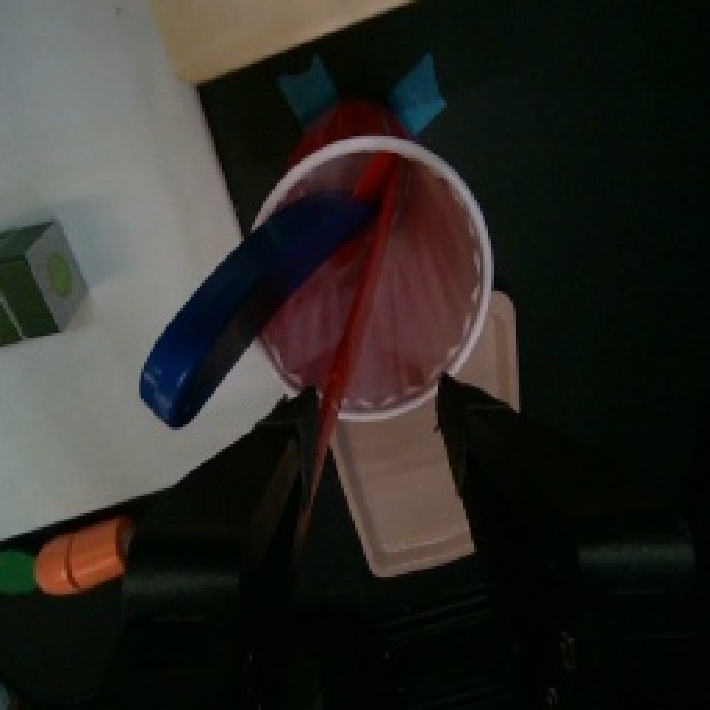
Input: Need the closer of point (51,245) and point (409,459) to the camera.
Output: point (51,245)
Input: Looking at this photo, what's the depth of point (151,151), in m?
Output: 0.243 metres
Input: What's the camera-distance offset of point (45,578) beyond point (414,95), in m?
Output: 0.108 metres
Input: Not the pixel distance, the real one: how far is point (414,95) from point (409,459), in m?
Output: 0.222 metres
